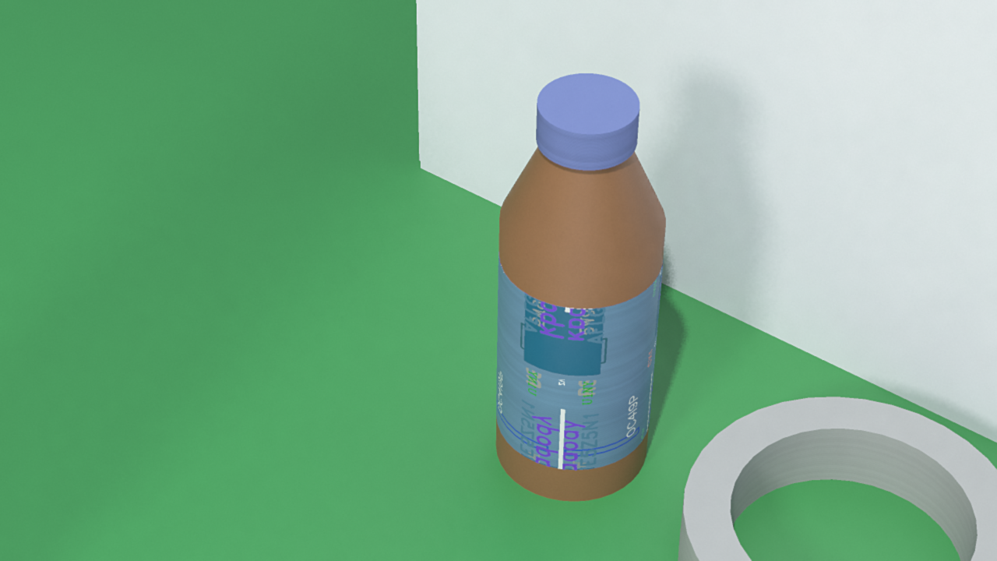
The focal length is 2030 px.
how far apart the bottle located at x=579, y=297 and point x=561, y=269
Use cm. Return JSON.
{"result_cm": 1.1}

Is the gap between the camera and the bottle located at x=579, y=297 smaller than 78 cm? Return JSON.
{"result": true}

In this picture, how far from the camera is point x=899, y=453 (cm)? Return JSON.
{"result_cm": 65.7}

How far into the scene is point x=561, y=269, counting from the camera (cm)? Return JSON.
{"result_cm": 60.0}

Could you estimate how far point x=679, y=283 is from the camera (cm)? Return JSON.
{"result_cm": 74.1}

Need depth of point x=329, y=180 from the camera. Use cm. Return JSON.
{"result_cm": 79.0}

